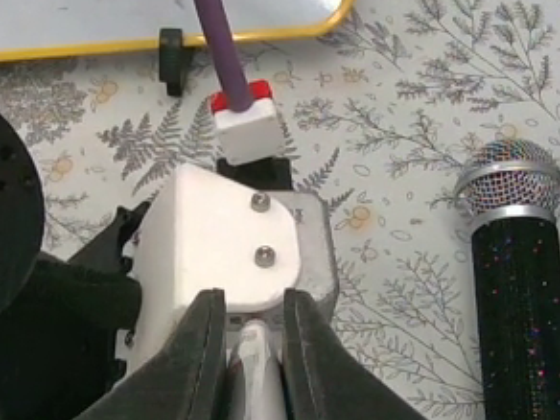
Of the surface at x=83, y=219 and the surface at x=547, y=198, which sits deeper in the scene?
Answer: It would be the surface at x=83, y=219.
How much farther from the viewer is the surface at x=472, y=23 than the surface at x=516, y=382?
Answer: The surface at x=472, y=23 is farther by 0.146 metres.
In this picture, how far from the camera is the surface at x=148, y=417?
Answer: Estimated at 0.087 metres.
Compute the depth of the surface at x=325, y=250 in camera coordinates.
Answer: It's about 0.211 metres away.
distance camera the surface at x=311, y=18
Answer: About 0.425 metres from the camera.
